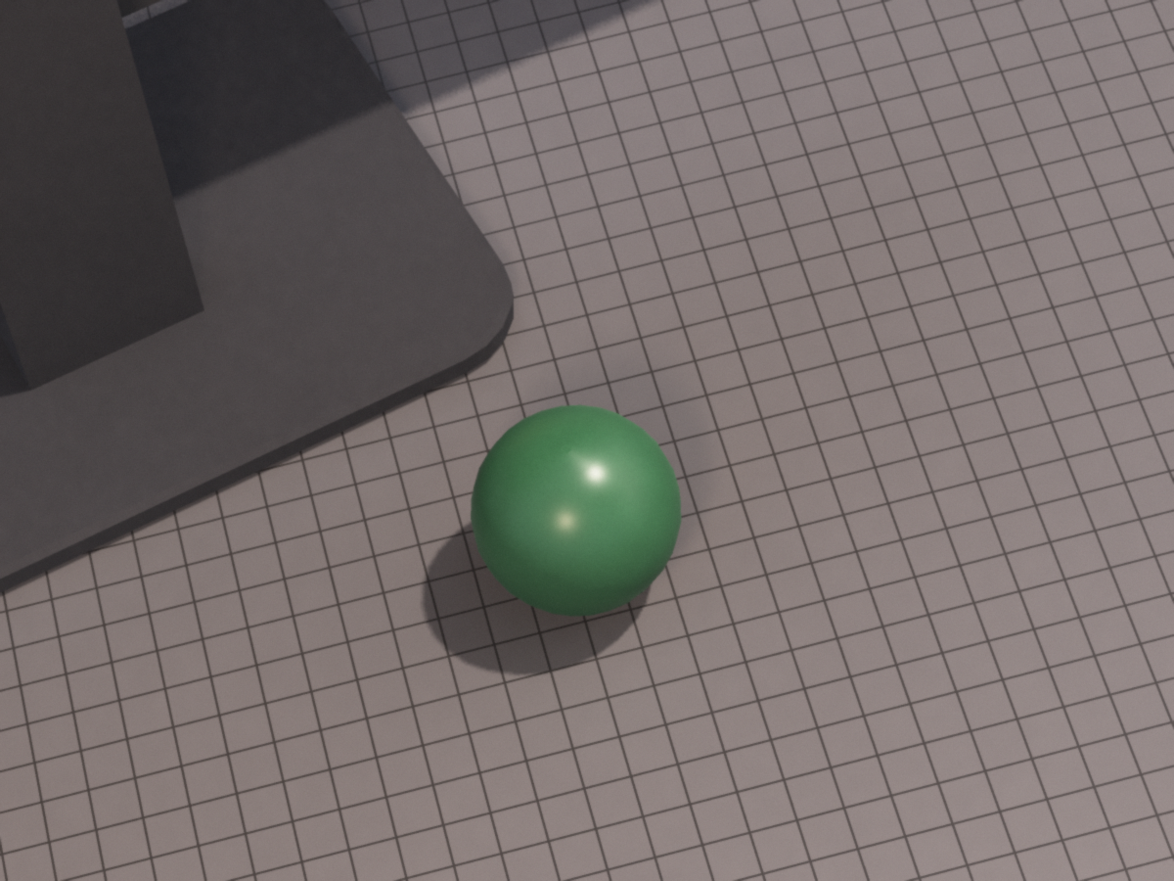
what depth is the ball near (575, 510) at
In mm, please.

~993mm

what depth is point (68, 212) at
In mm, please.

~1040mm

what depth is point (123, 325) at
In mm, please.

~1085mm

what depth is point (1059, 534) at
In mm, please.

~1036mm

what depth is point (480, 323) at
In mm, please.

~1085mm

